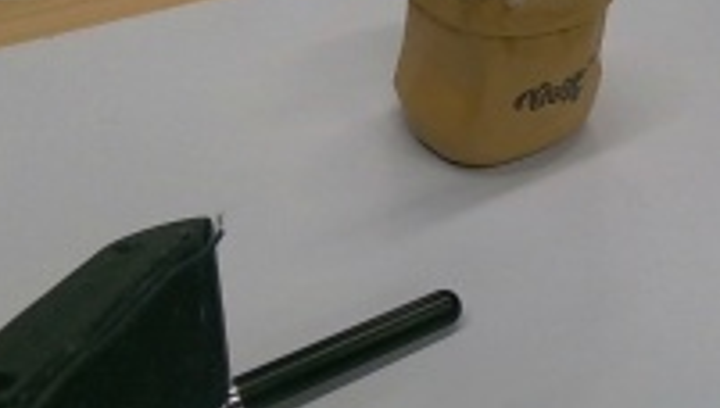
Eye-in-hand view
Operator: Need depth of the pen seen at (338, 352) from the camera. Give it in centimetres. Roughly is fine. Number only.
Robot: 24
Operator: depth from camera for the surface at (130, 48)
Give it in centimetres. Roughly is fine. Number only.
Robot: 39
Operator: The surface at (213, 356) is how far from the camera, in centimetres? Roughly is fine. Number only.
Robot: 9
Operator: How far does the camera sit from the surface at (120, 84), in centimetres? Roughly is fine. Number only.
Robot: 37
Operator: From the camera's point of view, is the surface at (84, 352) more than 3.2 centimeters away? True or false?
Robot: true
